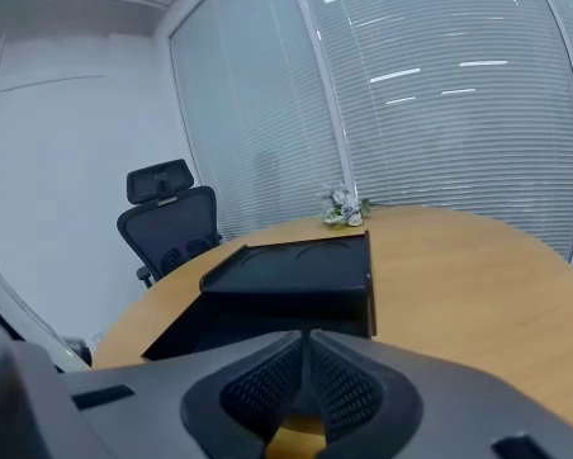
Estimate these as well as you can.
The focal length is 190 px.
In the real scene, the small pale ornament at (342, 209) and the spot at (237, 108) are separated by 84.2 cm, point to point.
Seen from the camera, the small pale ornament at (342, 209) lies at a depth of 52.2 cm.
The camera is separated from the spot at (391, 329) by 17.1 cm.
